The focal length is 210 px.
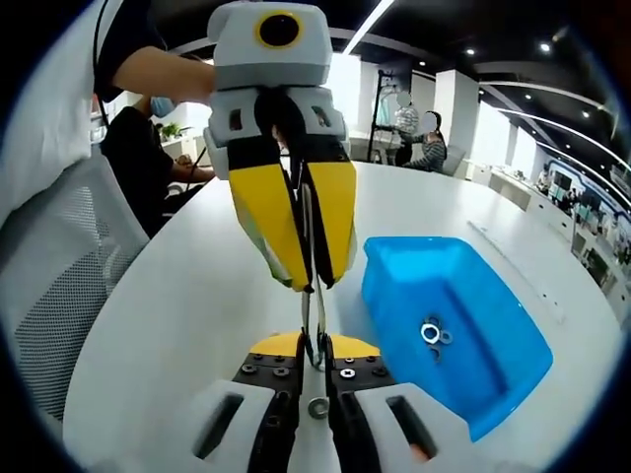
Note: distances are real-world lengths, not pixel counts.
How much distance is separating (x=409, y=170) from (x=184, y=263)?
765 millimetres

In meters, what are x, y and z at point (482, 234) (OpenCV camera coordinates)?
(0.327, -0.014, 0.315)

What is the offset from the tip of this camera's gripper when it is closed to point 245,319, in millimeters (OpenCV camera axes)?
(-62, 2, 29)

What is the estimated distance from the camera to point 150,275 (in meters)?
0.177

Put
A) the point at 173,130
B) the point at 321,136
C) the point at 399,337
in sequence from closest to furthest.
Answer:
the point at 321,136, the point at 399,337, the point at 173,130

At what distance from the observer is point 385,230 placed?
0.968 ft

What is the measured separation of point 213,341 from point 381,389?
0.129 metres

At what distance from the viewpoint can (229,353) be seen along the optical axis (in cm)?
12.6

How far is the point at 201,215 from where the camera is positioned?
300 mm

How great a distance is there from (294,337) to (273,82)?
0.501 feet

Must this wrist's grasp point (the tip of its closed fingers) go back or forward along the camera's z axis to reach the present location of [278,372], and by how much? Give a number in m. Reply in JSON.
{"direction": "back", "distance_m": 0.059}

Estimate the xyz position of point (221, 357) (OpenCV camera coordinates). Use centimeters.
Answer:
(-6.9, 8.4, 12.2)

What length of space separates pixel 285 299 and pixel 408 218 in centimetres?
26.3

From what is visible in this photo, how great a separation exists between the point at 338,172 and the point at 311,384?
12.7 centimetres

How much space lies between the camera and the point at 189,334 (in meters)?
0.132

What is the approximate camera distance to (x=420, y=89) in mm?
3156

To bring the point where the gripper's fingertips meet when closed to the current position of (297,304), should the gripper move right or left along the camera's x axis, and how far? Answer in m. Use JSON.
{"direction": "left", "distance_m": 0.021}

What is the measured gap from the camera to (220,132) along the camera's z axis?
3.21 inches

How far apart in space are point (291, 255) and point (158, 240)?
27.2cm

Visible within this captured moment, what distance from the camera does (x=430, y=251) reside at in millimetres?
183

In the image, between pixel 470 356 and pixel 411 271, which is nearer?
pixel 470 356

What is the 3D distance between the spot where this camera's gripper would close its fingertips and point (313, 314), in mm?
40

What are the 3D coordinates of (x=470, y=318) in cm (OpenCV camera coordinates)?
(15.0, 7.6, 15.2)

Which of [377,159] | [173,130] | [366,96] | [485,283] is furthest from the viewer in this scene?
[366,96]

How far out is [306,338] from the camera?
105 millimetres

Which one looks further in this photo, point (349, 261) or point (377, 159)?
point (377, 159)

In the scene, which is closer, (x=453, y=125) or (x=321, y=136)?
(x=321, y=136)
